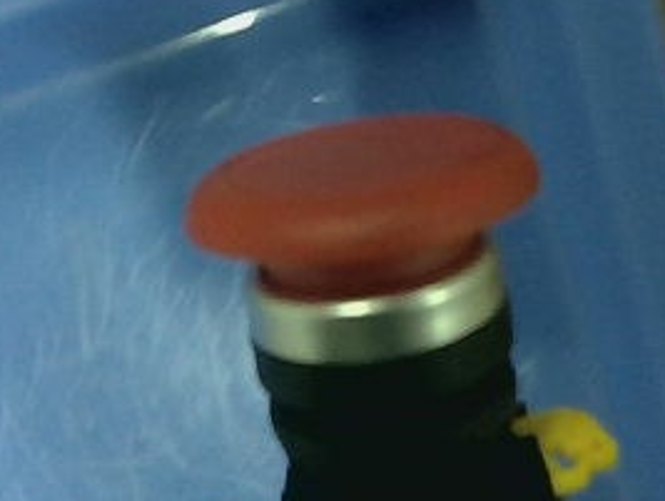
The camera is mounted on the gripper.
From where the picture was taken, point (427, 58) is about 219 mm away.
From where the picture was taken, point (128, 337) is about 235 mm away.
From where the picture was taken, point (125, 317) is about 234 mm away.
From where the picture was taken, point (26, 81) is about 222 mm away.
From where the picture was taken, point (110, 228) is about 230 mm away.
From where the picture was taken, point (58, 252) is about 232 mm away.
